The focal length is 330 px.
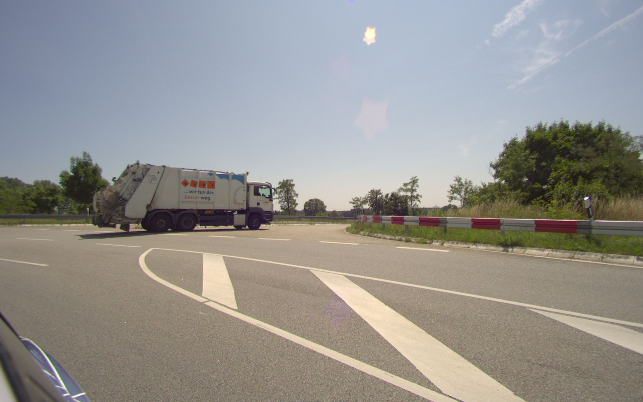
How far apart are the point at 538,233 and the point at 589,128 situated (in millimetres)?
21944

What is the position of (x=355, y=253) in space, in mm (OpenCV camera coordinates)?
(1039, 1402, 8946)

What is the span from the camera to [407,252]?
8.65 meters

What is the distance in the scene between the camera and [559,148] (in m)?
25.7

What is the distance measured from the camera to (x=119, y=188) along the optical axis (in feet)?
53.9

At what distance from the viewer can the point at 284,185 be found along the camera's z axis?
5133cm

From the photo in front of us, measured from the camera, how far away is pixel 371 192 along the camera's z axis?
194ft

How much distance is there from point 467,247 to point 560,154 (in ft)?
73.6

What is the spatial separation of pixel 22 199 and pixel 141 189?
32.3m

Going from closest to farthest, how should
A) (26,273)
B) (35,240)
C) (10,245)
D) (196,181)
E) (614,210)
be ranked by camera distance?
(26,273) < (614,210) < (10,245) < (35,240) < (196,181)

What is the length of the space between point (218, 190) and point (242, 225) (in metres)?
2.54

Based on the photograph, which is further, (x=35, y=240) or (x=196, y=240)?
(x=35, y=240)

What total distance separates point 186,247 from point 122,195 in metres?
7.33

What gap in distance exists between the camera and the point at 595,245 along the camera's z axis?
24.7 ft

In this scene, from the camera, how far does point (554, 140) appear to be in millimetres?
26926

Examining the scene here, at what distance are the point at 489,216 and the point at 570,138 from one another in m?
17.5

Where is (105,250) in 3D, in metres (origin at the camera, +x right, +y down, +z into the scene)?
(-6.95, 1.62, 11.02)

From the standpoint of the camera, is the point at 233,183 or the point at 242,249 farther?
the point at 233,183

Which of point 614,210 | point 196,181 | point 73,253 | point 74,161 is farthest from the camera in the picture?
point 74,161

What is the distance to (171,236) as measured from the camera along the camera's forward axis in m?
15.6

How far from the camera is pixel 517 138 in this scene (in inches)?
1174

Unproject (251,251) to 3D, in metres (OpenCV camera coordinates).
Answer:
(-1.91, 1.45, 9.73)
